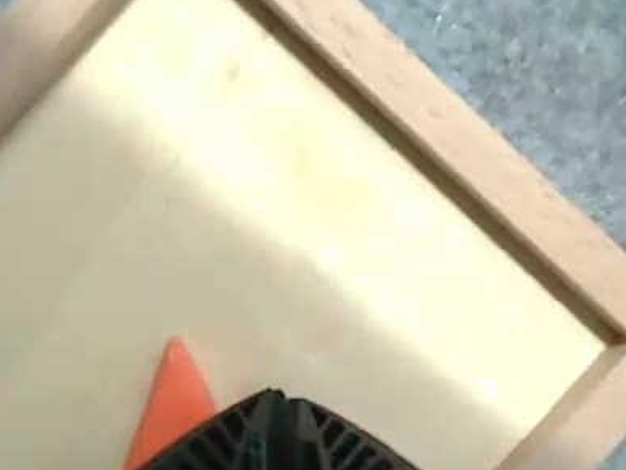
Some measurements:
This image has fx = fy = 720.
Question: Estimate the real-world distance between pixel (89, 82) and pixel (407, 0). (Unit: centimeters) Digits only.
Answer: 5.5

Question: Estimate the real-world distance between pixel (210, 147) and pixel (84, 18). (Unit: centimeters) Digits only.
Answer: 2.7

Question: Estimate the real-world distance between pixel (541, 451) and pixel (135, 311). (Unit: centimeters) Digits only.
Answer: 7.3

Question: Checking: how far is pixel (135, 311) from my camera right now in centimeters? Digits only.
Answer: 12.4

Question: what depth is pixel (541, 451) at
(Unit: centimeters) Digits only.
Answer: 12.0

